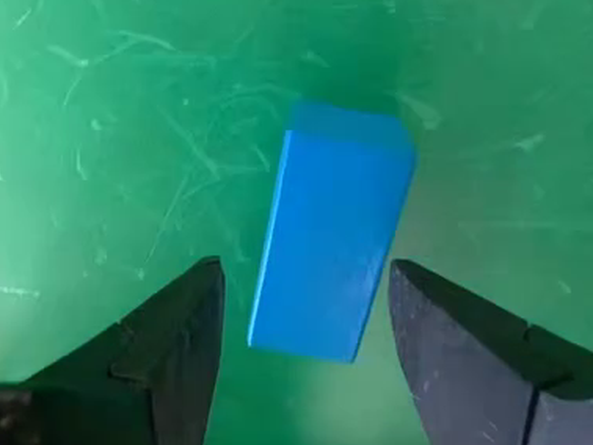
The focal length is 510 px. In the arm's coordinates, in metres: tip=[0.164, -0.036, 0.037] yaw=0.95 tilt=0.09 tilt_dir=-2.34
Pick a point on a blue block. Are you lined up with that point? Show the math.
Blue block: pixel (345, 165)
Going straight down, the gripper lands at: (309, 261)
Offset right in the picture ≈ 0.008 m
Offset up in the picture ≈ 0.024 m
Picture right, in the arm's axes = (cos(yaw), sin(yaw)) = (cos(0.95), sin(0.95)) = (0.582, 0.813)
Picture up, in the arm's axes = (-sin(yaw), cos(yaw)) = (-0.813, 0.582)
Move = offset right × picture right + offset up × picture up = 0.008 × (0.582, 0.813) + 0.024 × (-0.813, 0.582) = (-0.015, 0.020) m
New position = tip + move = (0.164, -0.036) + (-0.015, 0.020) = (0.149, -0.016) m
Length of the move = √((-0.015)² + 0.020²) = 0.025 m
Lined up (within 0.02 m)? 0.025 ≥ 0.02, so no
